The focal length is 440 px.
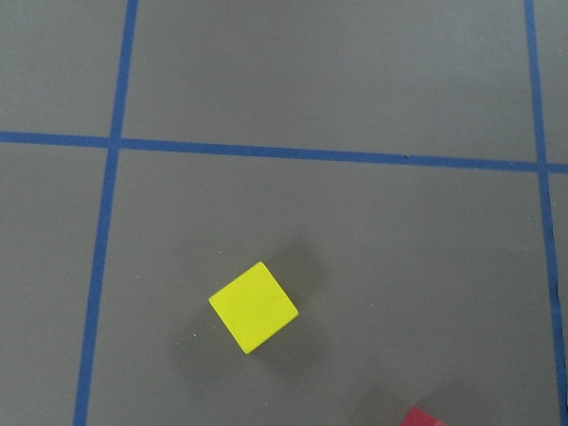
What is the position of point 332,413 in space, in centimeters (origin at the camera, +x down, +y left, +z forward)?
(15.8, -3.8, 34.8)

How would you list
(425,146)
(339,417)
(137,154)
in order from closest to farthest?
1. (339,417)
2. (137,154)
3. (425,146)

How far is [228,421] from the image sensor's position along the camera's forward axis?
0.338m

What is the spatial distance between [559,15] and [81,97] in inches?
18.69

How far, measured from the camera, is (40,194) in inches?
14.08

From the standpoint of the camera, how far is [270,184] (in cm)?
38.0

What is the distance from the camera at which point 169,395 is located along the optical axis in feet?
1.109

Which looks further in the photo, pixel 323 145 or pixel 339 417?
pixel 323 145

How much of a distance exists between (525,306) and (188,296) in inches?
11.34

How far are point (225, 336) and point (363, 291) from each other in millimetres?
120

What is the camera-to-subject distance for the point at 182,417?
1.101 ft

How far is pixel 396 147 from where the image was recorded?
400 millimetres

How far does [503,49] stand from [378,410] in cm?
35.9

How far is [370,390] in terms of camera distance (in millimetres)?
354

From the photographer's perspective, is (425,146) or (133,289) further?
(425,146)

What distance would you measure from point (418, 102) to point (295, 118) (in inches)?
4.64

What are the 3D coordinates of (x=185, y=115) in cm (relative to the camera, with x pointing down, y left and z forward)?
(-8.5, 8.7, 38.4)

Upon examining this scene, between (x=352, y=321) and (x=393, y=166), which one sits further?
(x=393, y=166)

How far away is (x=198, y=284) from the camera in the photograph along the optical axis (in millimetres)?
356

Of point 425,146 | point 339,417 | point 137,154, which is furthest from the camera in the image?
point 425,146

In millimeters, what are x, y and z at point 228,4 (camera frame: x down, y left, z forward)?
(-197, 52, 411)

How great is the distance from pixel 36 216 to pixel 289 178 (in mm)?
210

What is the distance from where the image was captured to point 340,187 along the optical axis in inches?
15.19
